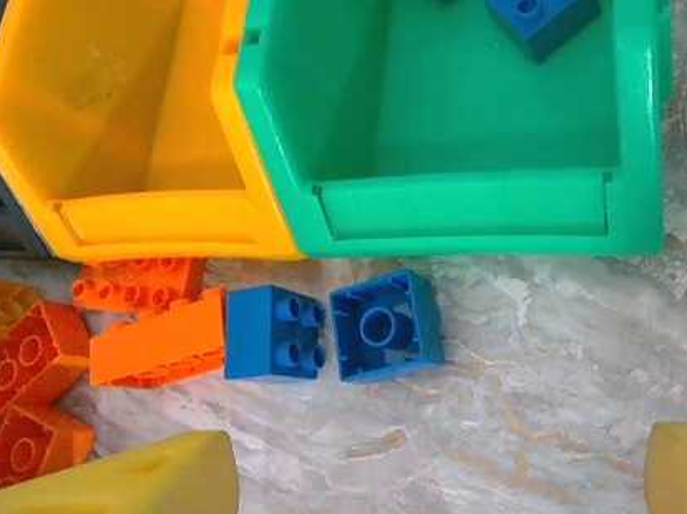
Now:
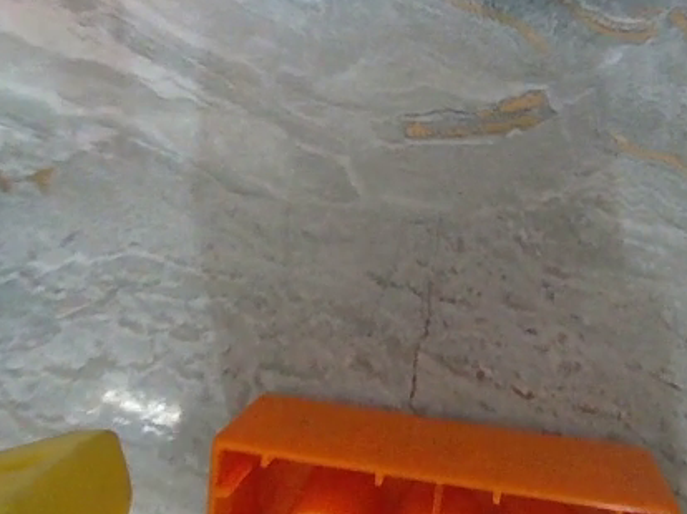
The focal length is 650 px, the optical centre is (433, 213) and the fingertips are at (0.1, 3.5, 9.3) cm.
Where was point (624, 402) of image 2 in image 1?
out of view
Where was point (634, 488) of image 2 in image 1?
out of view
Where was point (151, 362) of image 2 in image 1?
out of view
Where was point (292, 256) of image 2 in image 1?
out of view
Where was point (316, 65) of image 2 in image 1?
[310, 427]
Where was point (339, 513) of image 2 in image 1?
out of view
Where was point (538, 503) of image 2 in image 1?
out of view
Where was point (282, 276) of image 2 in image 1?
out of view
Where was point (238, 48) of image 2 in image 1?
[279, 423]
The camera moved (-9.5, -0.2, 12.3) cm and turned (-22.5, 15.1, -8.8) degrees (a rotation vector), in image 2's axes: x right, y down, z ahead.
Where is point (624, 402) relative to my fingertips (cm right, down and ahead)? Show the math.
Match in image 1: out of view, so can't triangulate
Estimated depth ≈ 10.6 cm
Right of the camera = (x − centre x) × depth / focal length = (624 − 433) × 10.6 / 650 = 3.1 cm
Down from the camera = (y − centre y) × depth / focal length = (402 − 213) × 10.6 / 650 = 3.1 cm
Offset = (right, down, depth) − fingertips = (3.1, 3.1, 10.6) − (0.1, 3.5, 9.3) = (3.0, -0.4, 1.3) cm
Between the fingers? maybe
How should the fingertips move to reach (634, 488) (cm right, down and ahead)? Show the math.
Match in image 1: out of view, so can't triangulate
Estimated depth ≈ 9.1 cm
Right of the camera = (x − centre x) × depth / focal length = (634 − 433) × 9.1 / 650 = 2.8 cm
Down from the camera = (y − centre y) × depth / focal length = (488 − 213) × 9.1 / 650 = 3.9 cm
Offset = (right, down, depth) − fingertips = (2.8, 3.9, 9.1) − (0.1, 3.5, 9.3) = (2.7, 0.4, -0.2) cm
Between the fingers? maybe
